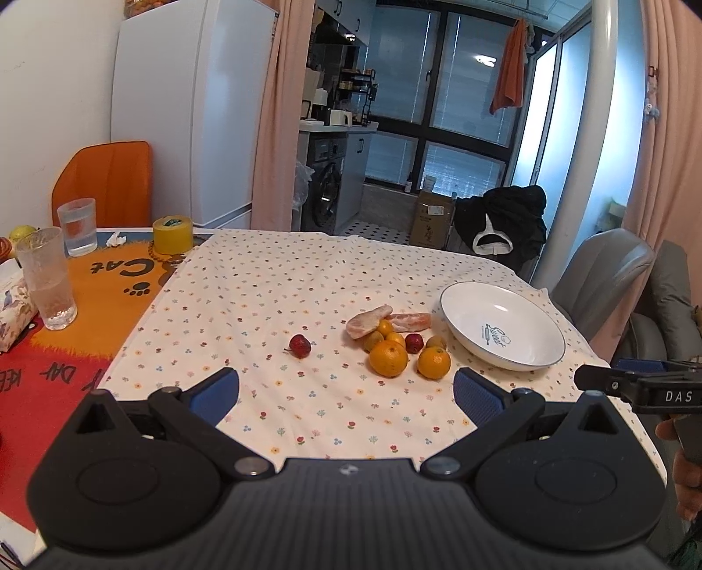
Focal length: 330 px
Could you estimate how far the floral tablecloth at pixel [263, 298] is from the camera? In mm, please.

458 millimetres from the camera.

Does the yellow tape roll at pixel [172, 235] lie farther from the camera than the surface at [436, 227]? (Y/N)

N

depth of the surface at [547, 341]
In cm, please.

The camera is 42.9 centimetres from the surface at [547, 341].

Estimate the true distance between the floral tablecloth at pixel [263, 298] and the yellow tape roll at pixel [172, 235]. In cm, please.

Estimated: 23.2 centimetres.

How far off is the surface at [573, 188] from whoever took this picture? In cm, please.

The depth is 112.8 centimetres.

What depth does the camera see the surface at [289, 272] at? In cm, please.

It's roughly 53.4 centimetres from the lens.

